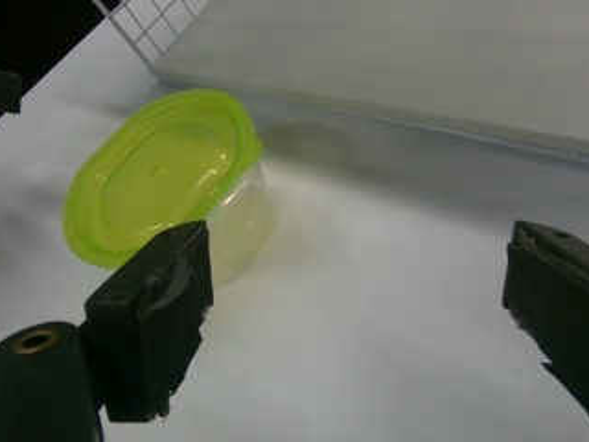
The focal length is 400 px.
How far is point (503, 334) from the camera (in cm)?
15.9
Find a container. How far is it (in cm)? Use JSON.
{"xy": [170, 174], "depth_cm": 19.3}
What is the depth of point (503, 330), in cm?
16.0
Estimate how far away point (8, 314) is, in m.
0.268
